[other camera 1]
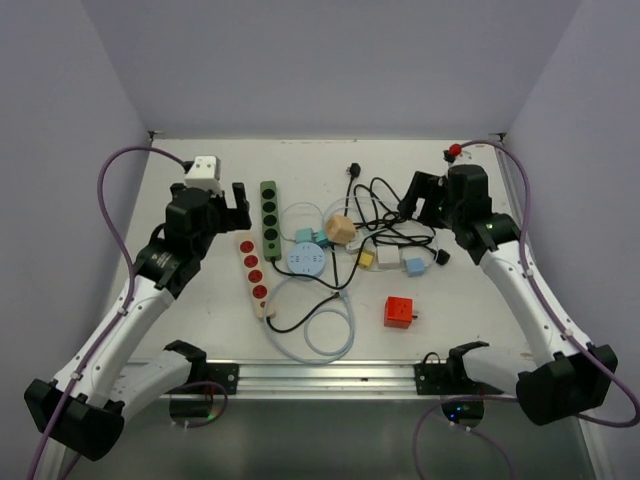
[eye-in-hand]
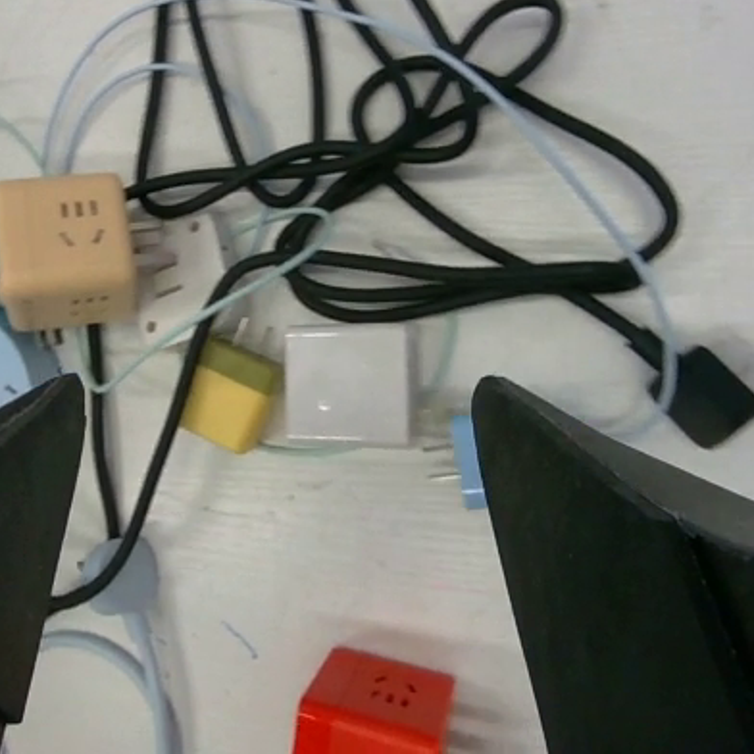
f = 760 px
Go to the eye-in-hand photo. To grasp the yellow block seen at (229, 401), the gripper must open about 4.0 centimeters.
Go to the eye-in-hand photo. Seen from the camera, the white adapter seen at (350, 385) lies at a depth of 33.1 centimeters.
